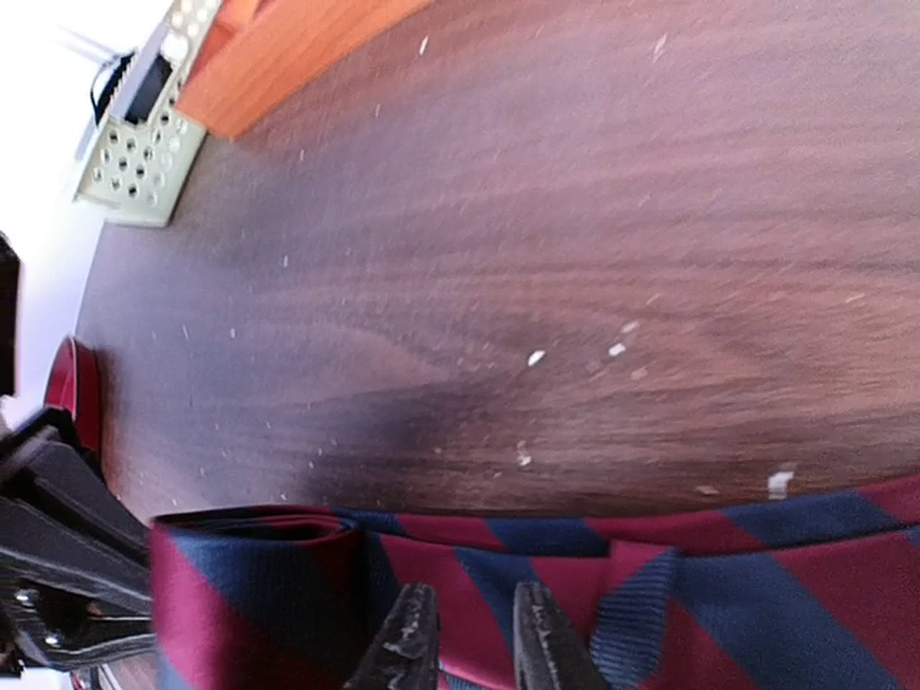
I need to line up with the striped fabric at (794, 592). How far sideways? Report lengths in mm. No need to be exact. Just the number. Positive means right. 61
